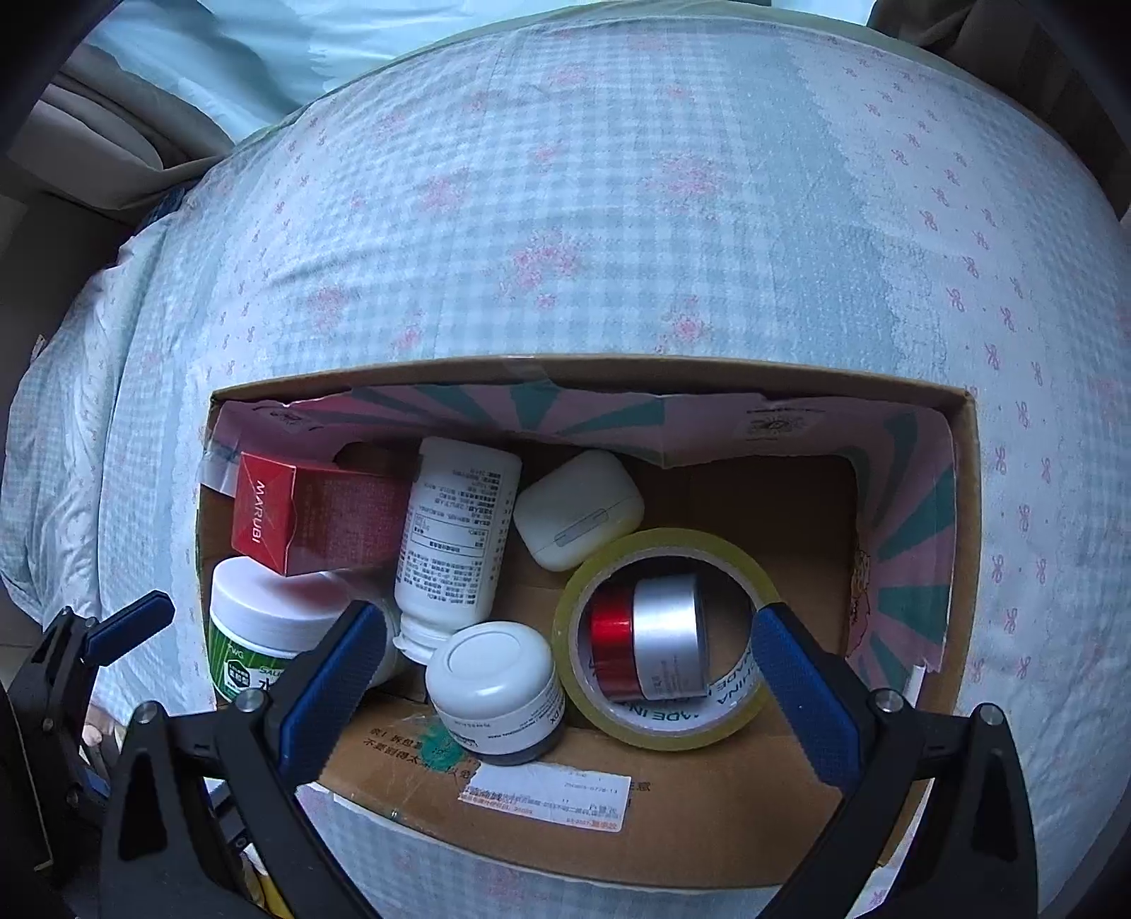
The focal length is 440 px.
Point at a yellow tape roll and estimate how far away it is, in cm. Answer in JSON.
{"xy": [664, 720], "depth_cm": 16.1}
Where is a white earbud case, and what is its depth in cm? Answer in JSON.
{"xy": [580, 510], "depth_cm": 19.0}
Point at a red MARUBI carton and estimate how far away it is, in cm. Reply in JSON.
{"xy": [310, 519], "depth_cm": 13.7}
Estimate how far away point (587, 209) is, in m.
0.217
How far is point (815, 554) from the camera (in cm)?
17.3
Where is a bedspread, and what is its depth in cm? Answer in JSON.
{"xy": [565, 211], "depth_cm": 22.0}
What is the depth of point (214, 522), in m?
0.165
